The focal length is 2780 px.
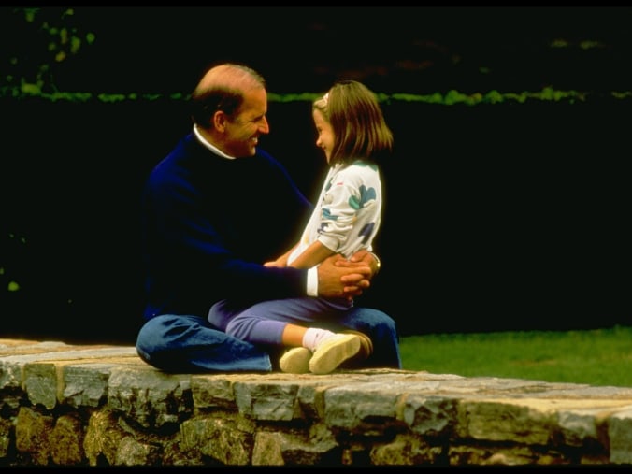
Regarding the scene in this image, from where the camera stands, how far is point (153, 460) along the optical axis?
11.0 m

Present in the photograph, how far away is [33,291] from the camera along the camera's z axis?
19.2 meters

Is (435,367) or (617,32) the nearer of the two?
(435,367)

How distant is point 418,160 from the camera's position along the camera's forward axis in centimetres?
2064

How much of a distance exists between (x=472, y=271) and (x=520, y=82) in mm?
3791

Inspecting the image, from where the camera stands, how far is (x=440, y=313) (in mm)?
21528

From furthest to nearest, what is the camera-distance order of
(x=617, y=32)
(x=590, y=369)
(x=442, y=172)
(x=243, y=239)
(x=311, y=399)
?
(x=617, y=32)
(x=442, y=172)
(x=590, y=369)
(x=243, y=239)
(x=311, y=399)

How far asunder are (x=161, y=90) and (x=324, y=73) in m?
2.71

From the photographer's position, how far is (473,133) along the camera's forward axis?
2086 centimetres

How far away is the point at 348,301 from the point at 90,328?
342 inches

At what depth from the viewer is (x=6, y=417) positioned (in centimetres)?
1254

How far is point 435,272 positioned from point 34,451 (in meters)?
9.33

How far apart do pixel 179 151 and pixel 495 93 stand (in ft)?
33.0

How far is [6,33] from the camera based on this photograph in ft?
64.8

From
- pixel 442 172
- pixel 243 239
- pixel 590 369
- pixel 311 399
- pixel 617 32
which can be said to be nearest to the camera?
pixel 311 399

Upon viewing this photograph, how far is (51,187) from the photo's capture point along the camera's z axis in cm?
1921

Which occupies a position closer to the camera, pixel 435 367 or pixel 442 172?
pixel 435 367

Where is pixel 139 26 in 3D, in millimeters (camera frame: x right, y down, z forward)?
(-1361, -1625, 21505)

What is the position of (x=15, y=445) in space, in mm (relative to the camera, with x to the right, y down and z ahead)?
(-1350, 936, 12505)

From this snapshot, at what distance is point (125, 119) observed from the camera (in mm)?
19051

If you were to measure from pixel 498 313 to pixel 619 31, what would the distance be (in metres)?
4.94

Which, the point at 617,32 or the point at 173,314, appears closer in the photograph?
the point at 173,314

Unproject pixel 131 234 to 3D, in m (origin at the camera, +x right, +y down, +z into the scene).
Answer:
(-1.27, -0.02, 19.18)
